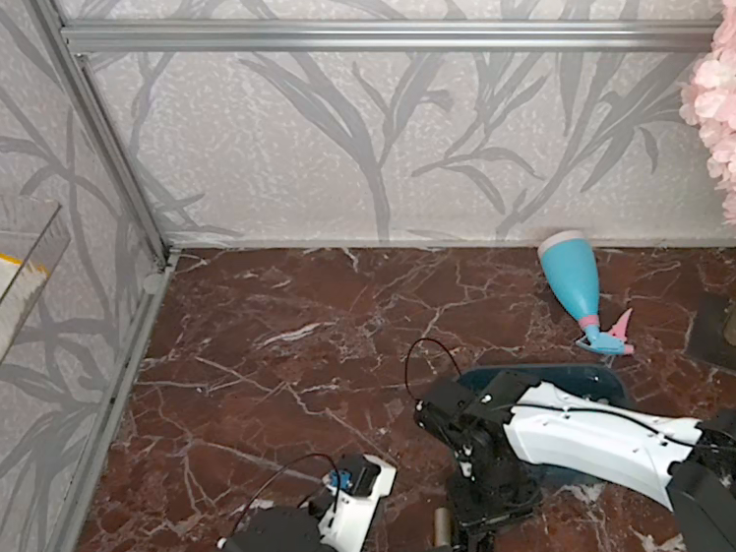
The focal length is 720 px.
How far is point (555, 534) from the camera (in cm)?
91.6
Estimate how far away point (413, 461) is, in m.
0.978
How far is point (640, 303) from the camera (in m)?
1.155
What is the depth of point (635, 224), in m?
1.252
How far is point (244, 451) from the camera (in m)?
0.994
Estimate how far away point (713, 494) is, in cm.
53.0
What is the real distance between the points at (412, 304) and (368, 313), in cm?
7.1
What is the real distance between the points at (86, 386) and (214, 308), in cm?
21.4
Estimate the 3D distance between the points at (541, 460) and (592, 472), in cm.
5.8
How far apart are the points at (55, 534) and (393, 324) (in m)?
0.539
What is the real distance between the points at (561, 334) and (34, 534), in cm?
76.7
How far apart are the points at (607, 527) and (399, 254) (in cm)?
56.4
